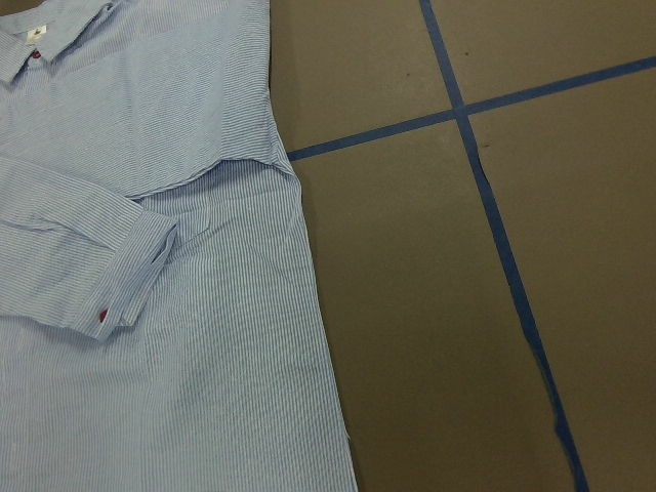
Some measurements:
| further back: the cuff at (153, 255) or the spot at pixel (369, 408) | the cuff at (153, 255) |
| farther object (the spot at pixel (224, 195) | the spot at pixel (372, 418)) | the spot at pixel (224, 195) |
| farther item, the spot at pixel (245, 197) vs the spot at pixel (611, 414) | the spot at pixel (245, 197) |
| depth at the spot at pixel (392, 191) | 39cm |
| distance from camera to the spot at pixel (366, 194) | 39cm |
